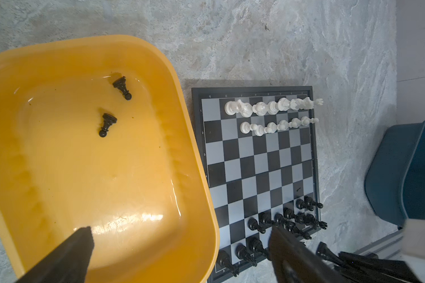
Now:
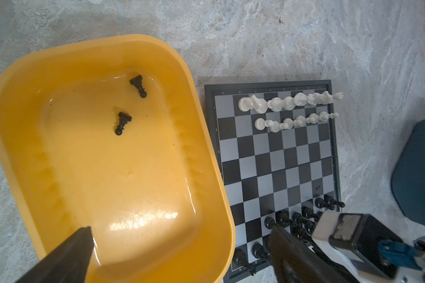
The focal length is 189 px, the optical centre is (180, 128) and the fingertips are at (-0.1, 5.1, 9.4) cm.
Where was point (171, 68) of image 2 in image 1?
[158, 70]
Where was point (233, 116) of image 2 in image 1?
[219, 119]
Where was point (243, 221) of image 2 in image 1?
[227, 223]
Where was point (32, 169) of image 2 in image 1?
[8, 173]
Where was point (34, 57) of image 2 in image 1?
[12, 54]
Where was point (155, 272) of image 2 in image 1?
[139, 276]
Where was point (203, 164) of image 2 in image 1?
[189, 167]
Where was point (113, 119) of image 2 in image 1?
[97, 120]
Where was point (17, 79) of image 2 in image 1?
out of view
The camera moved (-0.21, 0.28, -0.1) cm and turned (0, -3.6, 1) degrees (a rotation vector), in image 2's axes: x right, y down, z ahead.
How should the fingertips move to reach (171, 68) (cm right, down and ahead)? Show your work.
Same point in image 1: (158, 70)
Lens distortion: small
Without the rotation = (158, 70) rotated by (0, 3.6, -1) degrees = (169, 71)
Shift in y = 71 - 68 = 3 px, too small to triangulate
Depth by eye: about 20.0 cm
Right of the camera: about -1.0 cm
Down from the camera: about -5.9 cm
Offset = (right, down, depth) - fingertips = (-1.0, -5.9, 20.0) - (-0.1, 5.1, 9.4) = (-0.9, -11.0, 10.6) cm
If I closed now, would that point be between the fingertips? no
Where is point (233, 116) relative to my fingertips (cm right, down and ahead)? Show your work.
Same point in image 1: (219, 119)
Lens distortion: small
Without the rotation = (219, 119) rotated by (0, 3.6, -1) degrees = (231, 118)
Shift in x = 231 - 233 = -2 px, too small to triangulate
Depth by eye: about 25.8 cm
Right of the camera = (x - centre x) * depth / focal length = (233 - 180) * 25.8 / 189 = 7.2 cm
Down from the camera = (y - centre y) * depth / focal length = (116 - 128) * 25.8 / 189 = -1.6 cm
Offset = (right, down, depth) - fingertips = (7.2, -1.6, 25.8) - (-0.1, 5.1, 9.4) = (7.3, -6.7, 16.4) cm
If I closed now, would that point be between the fingertips? no
